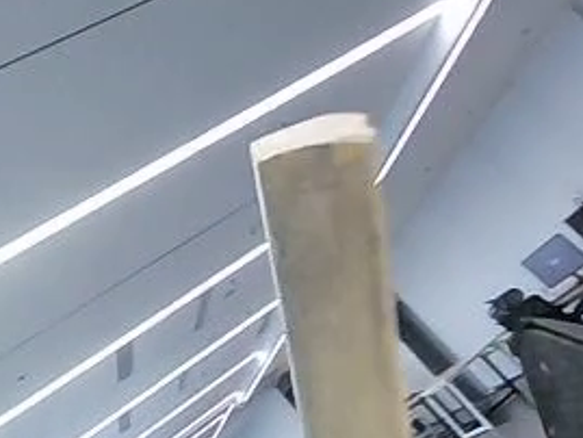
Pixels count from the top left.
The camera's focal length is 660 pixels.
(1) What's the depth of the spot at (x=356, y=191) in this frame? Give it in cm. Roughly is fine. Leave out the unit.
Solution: 10
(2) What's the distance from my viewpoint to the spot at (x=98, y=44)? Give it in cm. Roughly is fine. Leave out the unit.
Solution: 242
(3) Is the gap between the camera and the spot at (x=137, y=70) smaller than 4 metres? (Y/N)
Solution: Y
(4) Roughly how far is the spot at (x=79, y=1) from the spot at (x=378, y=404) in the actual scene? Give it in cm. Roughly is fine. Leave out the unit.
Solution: 236
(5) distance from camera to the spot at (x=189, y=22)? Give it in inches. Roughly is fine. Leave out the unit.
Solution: 105
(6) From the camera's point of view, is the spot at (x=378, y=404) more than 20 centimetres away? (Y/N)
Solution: N
